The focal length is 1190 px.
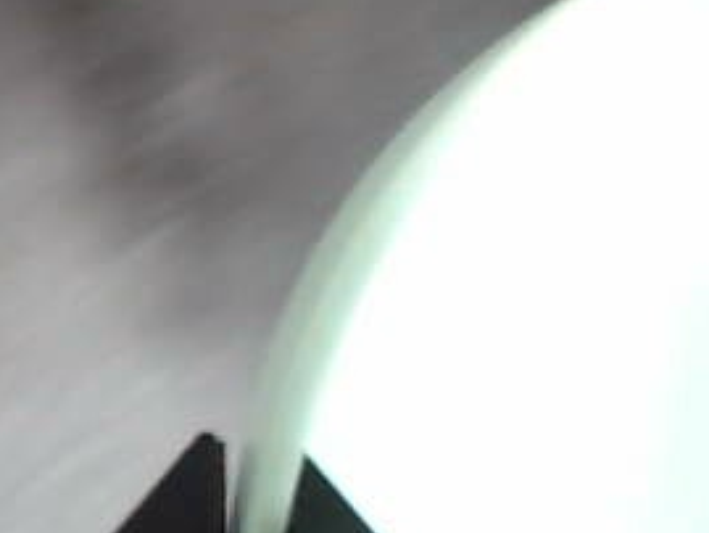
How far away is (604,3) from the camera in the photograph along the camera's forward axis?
12.0 centimetres

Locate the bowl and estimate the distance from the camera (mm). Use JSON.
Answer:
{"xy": [702, 341], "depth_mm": 155}

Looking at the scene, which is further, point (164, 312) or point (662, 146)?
point (164, 312)

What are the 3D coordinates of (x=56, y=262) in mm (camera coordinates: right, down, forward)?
(-53, -1, 210)

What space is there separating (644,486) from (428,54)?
107mm

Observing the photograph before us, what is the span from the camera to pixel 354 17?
227mm

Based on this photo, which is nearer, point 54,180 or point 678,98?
point 678,98

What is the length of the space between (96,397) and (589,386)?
10.0 centimetres

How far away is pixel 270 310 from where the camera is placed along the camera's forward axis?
0.742 feet

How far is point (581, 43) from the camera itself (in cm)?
12.4

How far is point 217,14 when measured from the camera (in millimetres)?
217

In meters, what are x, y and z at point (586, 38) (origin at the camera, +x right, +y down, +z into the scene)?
(0.024, -0.023, 0.124)

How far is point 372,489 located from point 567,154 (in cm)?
4.4

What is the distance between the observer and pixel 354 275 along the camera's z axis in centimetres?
11.0

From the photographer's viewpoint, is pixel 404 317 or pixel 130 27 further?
pixel 130 27

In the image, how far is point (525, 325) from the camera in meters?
0.143

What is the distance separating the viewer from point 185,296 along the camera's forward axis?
0.721 ft

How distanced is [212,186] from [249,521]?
0.122 metres
